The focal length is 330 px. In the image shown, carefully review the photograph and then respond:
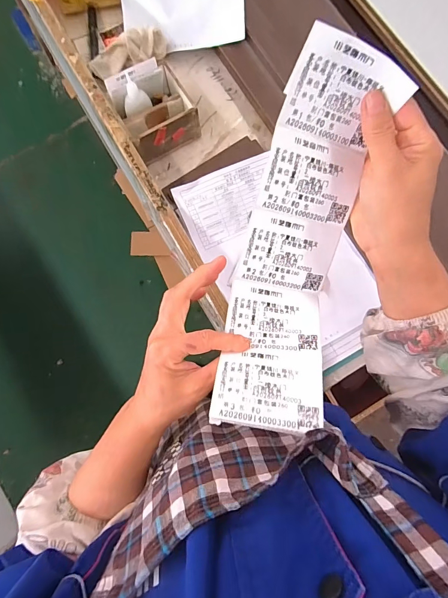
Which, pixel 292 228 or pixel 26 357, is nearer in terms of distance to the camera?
pixel 292 228

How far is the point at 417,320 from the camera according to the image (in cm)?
27.0

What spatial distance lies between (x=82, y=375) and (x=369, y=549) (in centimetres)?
142.5

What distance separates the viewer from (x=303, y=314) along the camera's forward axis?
300 millimetres

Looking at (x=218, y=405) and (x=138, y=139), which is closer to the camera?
(x=218, y=405)

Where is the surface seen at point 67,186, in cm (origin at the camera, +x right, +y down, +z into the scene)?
(-70.0, -50.4, 149.6)

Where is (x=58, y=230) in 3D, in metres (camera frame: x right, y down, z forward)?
(-0.733, -0.305, 1.487)

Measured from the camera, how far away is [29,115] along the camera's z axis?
1.68 meters

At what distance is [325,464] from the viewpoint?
0.24 metres

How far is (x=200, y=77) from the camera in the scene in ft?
1.88

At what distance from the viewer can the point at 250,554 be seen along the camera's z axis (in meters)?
0.19

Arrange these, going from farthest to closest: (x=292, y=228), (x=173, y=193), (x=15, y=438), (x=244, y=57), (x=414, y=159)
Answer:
(x=15, y=438), (x=244, y=57), (x=173, y=193), (x=292, y=228), (x=414, y=159)

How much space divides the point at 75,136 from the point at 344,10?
131.1 centimetres

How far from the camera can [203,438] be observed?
0.872ft

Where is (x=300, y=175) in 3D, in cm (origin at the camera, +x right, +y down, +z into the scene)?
(6.1, -9.8, 26.7)

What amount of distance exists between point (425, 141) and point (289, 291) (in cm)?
15.0

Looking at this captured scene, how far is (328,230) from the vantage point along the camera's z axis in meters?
0.29

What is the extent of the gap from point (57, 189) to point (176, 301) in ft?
4.85

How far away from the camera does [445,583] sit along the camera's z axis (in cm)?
17.3

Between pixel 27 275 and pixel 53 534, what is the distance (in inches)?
54.47

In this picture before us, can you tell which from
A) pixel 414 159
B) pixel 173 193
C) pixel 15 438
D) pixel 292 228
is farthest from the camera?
pixel 15 438

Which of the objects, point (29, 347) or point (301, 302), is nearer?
point (301, 302)

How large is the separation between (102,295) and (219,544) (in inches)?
55.72
